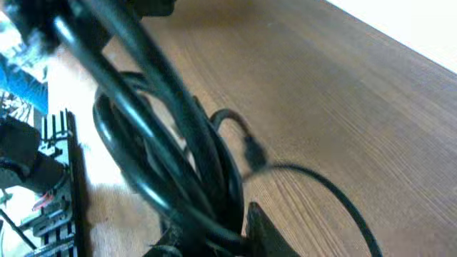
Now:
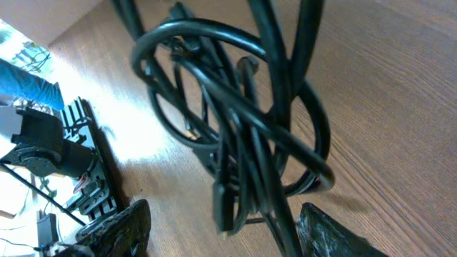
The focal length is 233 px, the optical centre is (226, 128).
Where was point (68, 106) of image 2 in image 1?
[52, 115]
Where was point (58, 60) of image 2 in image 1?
[55, 67]
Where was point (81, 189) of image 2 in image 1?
[42, 208]
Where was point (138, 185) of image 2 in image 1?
[104, 213]
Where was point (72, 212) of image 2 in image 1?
[24, 231]
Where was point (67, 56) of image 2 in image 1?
[65, 64]
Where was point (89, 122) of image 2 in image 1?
[69, 137]
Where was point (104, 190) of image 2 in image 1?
[66, 213]
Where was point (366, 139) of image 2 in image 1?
[337, 208]
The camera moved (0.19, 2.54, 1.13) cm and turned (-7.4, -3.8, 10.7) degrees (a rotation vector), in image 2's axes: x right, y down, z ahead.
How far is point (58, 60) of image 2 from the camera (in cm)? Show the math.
Same point in image 1: (55, 67)
Lens distortion: small
Without the rotation = (55, 67) rotated by (7.4, 3.8, -10.7) degrees = (62, 69)
Shift in y = 69 - 60 = 9 px, too small to triangulate
Depth ≈ 70.0 cm
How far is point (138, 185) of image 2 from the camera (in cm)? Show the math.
Same point in image 1: (104, 213)
Lens distortion: small
Without the rotation = (104, 213) rotated by (7.4, 3.8, -10.7) degrees = (141, 197)
Shift in y = 197 - 185 = 12 px
Pixels from centre = 197 - 128 = 69 px
Depth = (focal length * move down - pixels from centre * move ahead) / shift = (233 * 2.54 - 69 * 1.13) / 12 = (591.82 - 77.97) / 12 = 513.85 / 12 = 42.8 cm
